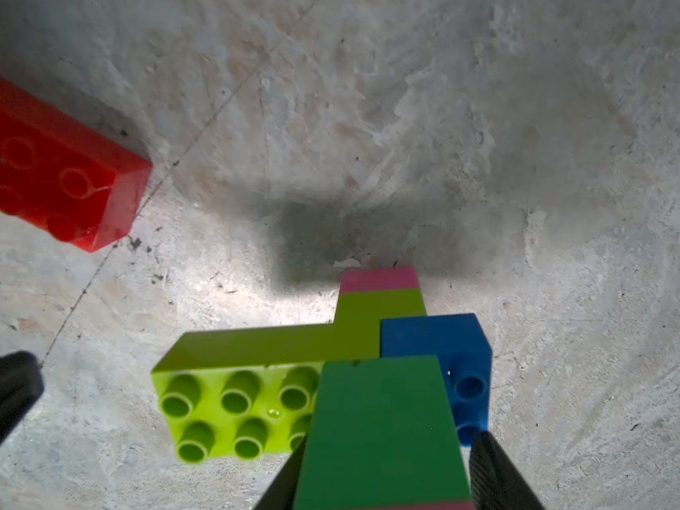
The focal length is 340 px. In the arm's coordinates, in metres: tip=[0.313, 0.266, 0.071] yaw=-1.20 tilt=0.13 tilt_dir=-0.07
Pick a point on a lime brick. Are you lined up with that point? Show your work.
Lime brick: at (236, 409)
Going straight down, the gripper lands at: (384, 322)
Offset right in the picture ≈ -0.044 m
Offset up in the picture ≈ 0.008 m (measured parallel to the ground, though from here the point appears below the landing spot)
Picture right, in the arm's axes = (cos(yaw), sin(yaw)) = (cos(-1.20), sin(-1.20)) = (0.362, -0.932)
Picture up, in the arm's axes = (-sin(yaw), cos(yaw)) = (0.932, 0.362)
Move = offset right × picture right + offset up × picture up = -0.044 × (0.362, -0.932) + 0.008 × (0.932, 0.362) = (-0.008, 0.044) m
Target = tip + move = (0.313, 0.266) + (-0.008, 0.044) = (0.305, 0.310) m
Length of the move = √((-0.008)² + 0.044²) = 0.045 m
Lined up (within 0.02 m)? 0.045 ≥ 0.02, so no
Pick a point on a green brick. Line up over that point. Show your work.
Green brick: at (385, 429)
Going straight down, the gripper lands at: (384, 322)
Offset right in the picture ≈ -0.002 m
Offset up in the picture ≈ 0.024 m (measured parallel to the ground, though from here the point appears below the landing spot)
Picture right, in the arm's axes = (cos(yaw), sin(yaw)) = (cos(-1.20), sin(-1.20)) = (0.362, -0.932)
Picture up, in the arm's axes = (-sin(yaw), cos(yaw)) = (0.932, 0.362)
Move = offset right × picture right + offset up × picture up = -0.002 × (0.362, -0.932) + 0.024 × (0.932, 0.362) = (0.022, 0.011) m
Target = tip + move = (0.313, 0.266) + (0.022, 0.011) = (0.335, 0.277) m
Length of the move = √(0.022² + 0.011²) = 0.025 m
Lined up to begin with (within 0.02 m)? 0.025 ≥ 0.02, so no
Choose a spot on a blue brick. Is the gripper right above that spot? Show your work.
Blue brick: at (441, 340)
Going straight down, the gripper lands at: (384, 322)
Offset right in the picture ≈ 0.016 m
Offset up in the picture ≈ 0.024 m (measured parallel to the ground, though from here the point appears below the landing spot)
Picture right, in the arm's axes = (cos(yaw), sin(yaw)) = (cos(-1.20), sin(-1.20)) = (0.362, -0.932)
Picture up, in the arm's axes = (-sin(yaw), cos(yaw)) = (0.932, 0.362)
Move = offset right × picture right + offset up × picture up = 0.016 × (0.362, -0.932) + 0.024 × (0.932, 0.362) = (0.028, -0.006) m
Target = tip + move = (0.313, 0.266) + (0.028, -0.006) = (0.341, 0.260) m
Length of the move = √(0.028² + (-0.006)²) = 0.029 m
Lined up (within 0.02 m)? 0.029 ≥ 0.02, so no
